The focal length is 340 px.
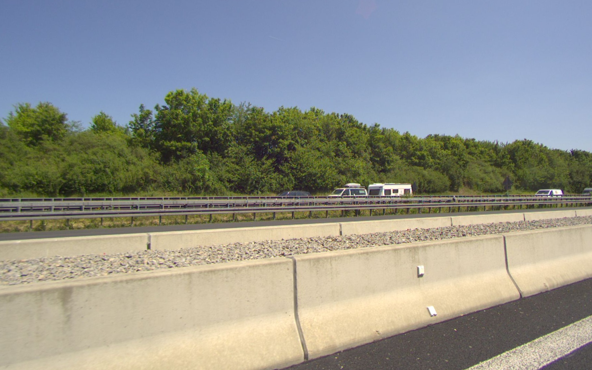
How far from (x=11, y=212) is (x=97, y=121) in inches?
1426

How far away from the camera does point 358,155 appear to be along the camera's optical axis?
188 ft

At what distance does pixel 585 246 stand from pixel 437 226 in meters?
2.53

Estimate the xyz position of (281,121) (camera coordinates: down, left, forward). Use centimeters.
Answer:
(-838, 200, 4655)

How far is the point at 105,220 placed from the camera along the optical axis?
56.6 feet

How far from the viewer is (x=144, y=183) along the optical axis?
38085 mm

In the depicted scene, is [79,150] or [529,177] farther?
[529,177]

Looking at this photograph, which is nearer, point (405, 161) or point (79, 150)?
point (79, 150)

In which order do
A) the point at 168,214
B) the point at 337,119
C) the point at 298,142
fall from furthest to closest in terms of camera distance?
the point at 337,119
the point at 298,142
the point at 168,214

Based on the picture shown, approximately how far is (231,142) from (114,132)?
1443 cm

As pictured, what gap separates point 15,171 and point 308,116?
38636 mm

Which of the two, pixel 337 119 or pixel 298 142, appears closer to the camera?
pixel 298 142

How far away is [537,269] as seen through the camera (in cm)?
532

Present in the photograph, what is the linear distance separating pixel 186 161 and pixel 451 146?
5508cm

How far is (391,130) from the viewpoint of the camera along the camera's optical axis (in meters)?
63.6

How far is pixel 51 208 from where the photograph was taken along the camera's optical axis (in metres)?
17.0

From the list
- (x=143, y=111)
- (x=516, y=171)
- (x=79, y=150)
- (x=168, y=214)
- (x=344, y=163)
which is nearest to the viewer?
(x=168, y=214)

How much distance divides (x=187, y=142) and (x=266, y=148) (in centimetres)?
1091

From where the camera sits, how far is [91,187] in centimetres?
3546

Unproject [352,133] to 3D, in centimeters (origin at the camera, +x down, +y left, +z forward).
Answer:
(-815, -916, 5606)

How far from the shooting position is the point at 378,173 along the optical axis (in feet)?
185

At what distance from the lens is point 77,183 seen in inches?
1361

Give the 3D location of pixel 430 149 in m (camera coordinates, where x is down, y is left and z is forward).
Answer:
(-6.72, -26.42, 68.23)
